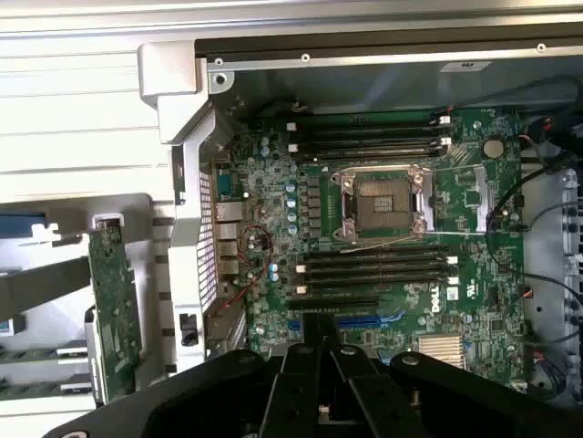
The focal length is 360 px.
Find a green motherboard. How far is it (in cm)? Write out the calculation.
Location: (458, 306)
Edge pixels: (239, 251), (485, 246)
Apparent span = √((485 − 239)² + (251 − 246)²) = 246 px
Physical span ≈ 24.9 cm
Depth = focal length × physical span ÷ apparent span = 360 × 24.9 ÷ 246 = 36.4 cm
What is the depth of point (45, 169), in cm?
37.7
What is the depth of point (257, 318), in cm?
36.5
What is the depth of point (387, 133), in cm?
35.5
